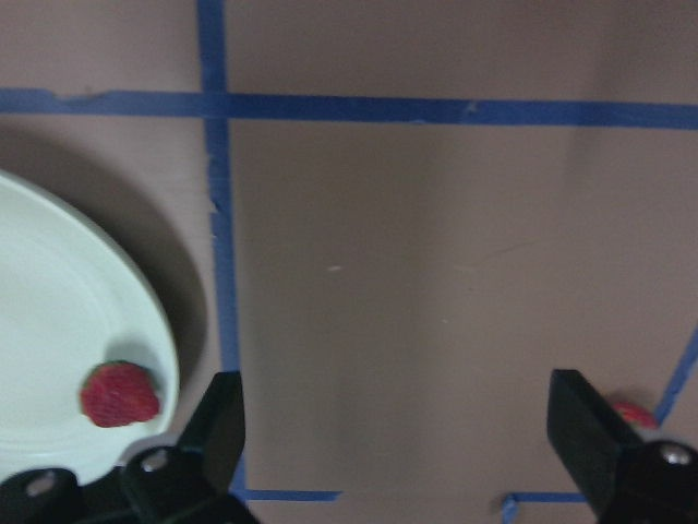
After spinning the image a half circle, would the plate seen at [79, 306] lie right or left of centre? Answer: right
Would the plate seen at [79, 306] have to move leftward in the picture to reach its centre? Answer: no
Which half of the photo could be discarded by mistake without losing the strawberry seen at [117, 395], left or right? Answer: right
